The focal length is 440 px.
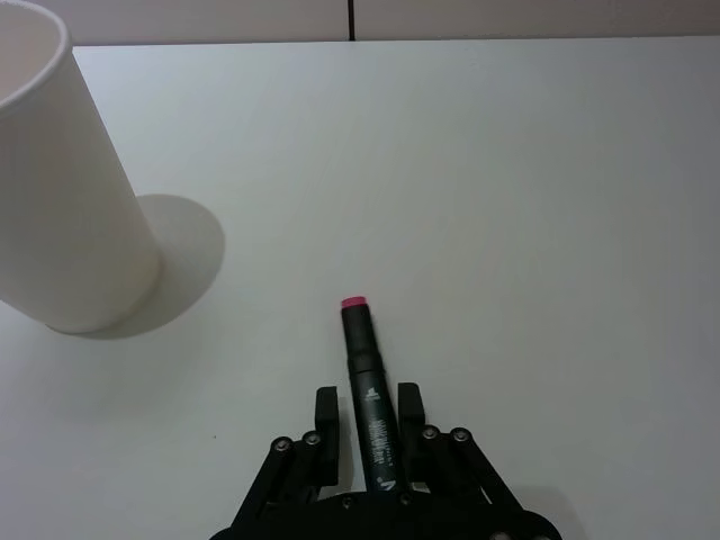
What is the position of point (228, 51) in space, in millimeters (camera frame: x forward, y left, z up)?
(360, 106, 180)

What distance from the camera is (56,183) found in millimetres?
154

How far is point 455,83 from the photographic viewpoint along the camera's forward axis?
1.083 feet

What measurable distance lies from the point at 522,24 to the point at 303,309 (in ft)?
0.973

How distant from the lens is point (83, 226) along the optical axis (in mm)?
174

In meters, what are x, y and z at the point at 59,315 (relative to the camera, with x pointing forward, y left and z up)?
(0.202, 0.138, -0.021)

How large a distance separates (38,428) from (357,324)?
6.15 inches

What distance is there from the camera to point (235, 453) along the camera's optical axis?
19.6cm

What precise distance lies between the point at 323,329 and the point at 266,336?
3.0 cm

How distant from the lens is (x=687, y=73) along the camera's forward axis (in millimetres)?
328

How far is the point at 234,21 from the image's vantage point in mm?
355

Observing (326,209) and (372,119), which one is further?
(372,119)

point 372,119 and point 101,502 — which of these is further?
point 372,119

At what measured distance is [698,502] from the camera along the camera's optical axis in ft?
0.584

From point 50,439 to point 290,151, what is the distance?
20.7 centimetres

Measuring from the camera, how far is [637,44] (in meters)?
0.347

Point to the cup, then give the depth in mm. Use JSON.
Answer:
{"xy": [57, 191], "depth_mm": 156}

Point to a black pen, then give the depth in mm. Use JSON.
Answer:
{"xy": [367, 360], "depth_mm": 192}

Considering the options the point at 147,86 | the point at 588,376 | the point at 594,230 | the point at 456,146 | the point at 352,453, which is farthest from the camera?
the point at 147,86
